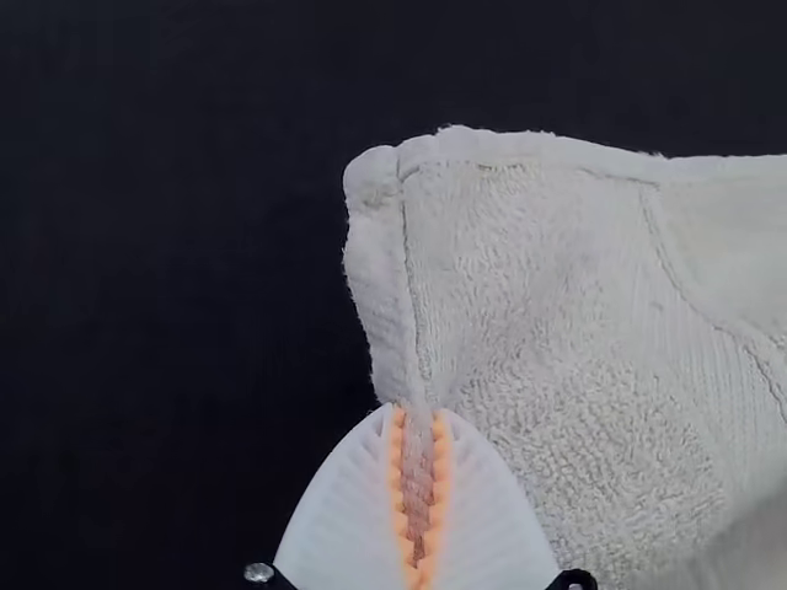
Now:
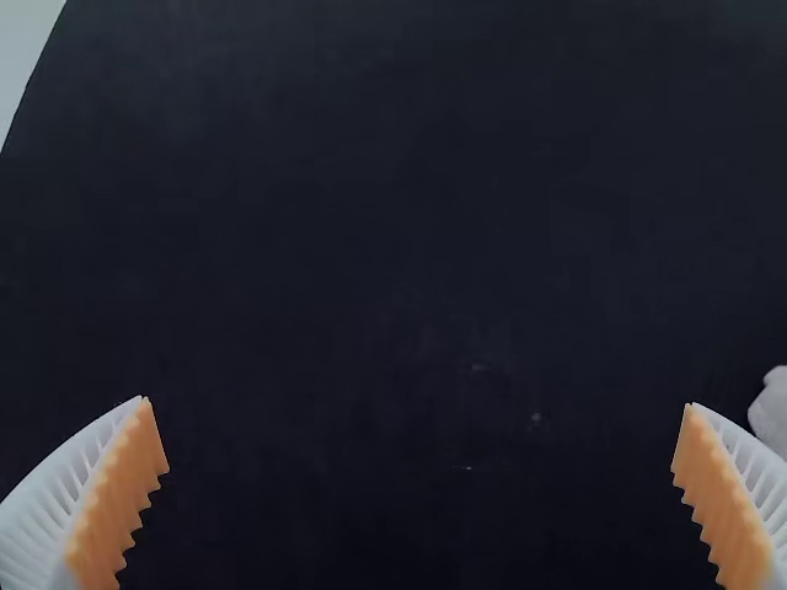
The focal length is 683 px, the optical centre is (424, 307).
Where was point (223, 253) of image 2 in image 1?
[72, 200]
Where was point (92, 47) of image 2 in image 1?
out of view
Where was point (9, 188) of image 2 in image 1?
out of view
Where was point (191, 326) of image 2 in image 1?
[40, 327]
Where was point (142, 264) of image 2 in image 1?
out of view
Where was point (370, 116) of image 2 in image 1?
out of view
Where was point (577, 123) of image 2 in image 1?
out of view
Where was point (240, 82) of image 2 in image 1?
out of view
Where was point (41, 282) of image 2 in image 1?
out of view
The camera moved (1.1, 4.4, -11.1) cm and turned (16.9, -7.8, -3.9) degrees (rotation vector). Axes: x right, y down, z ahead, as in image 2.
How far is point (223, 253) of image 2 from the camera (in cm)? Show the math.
Same point in image 1: (72, 200)
Lens distortion: too large to triangulate
Depth by eye: about 32.2 cm
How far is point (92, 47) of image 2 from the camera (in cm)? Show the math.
Same point in image 1: out of view, so can't triangulate
Depth by eye: about 46.4 cm
